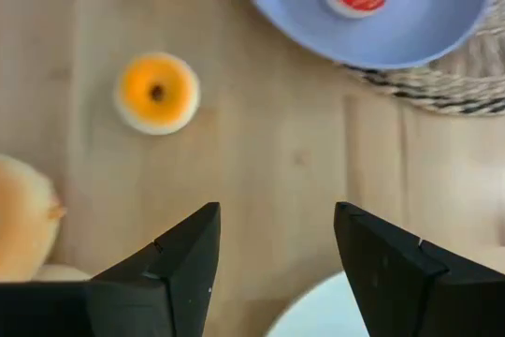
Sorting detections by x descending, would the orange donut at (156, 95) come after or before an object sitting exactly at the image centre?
after

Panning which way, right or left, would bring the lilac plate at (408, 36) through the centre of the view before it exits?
right

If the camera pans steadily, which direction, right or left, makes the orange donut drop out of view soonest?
right

